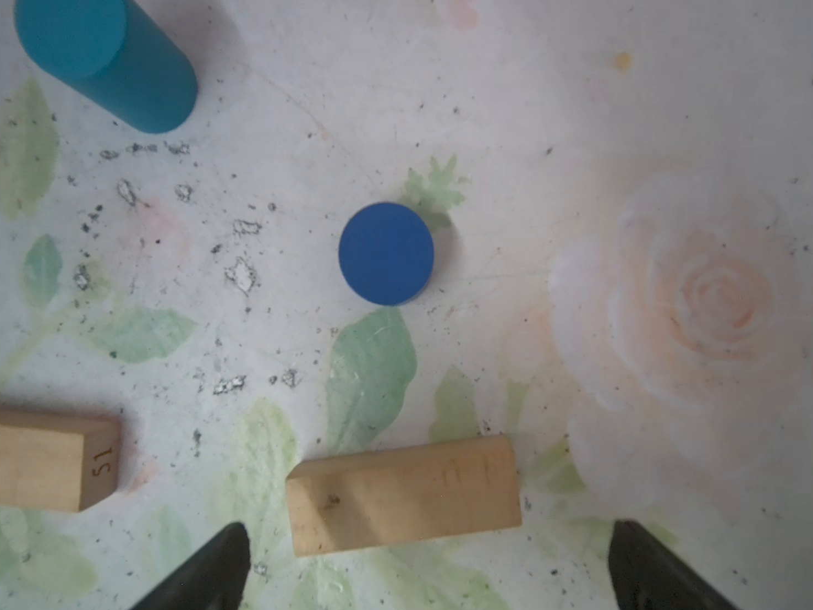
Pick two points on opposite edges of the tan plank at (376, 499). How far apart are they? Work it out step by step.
True span ≈ 7.5 cm
Endpoints: (288, 511), (517, 480)
Span in pixels = √((517 - 288)² + (511 - 480)²) = 231 px
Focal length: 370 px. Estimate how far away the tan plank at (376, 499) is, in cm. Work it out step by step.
Distance = focal length · true span / span in pixels = 370 · 7.5 / 231 = 12.0 cm
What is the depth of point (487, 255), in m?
0.132
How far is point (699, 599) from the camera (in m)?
0.067
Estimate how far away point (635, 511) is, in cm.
13.6
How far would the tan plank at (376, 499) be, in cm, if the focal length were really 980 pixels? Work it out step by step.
Distance = focal length · true span / span in pixels = 980 · 7.5 / 231 = 31.8 cm
